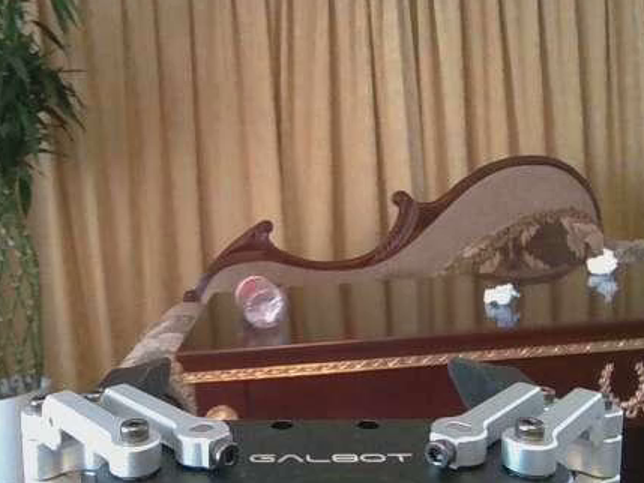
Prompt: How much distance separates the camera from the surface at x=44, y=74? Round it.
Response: Around 215 centimeters.

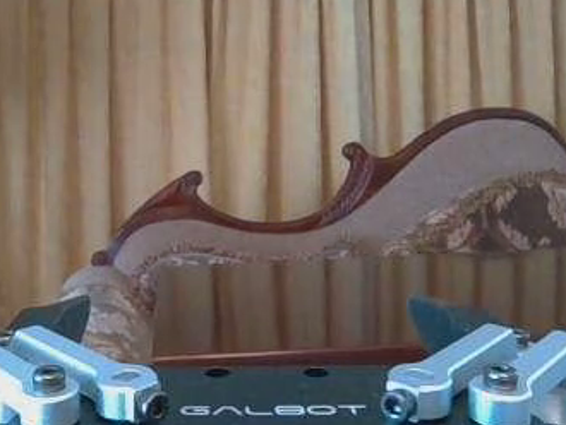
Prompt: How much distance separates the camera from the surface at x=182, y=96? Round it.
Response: Around 275 centimeters.

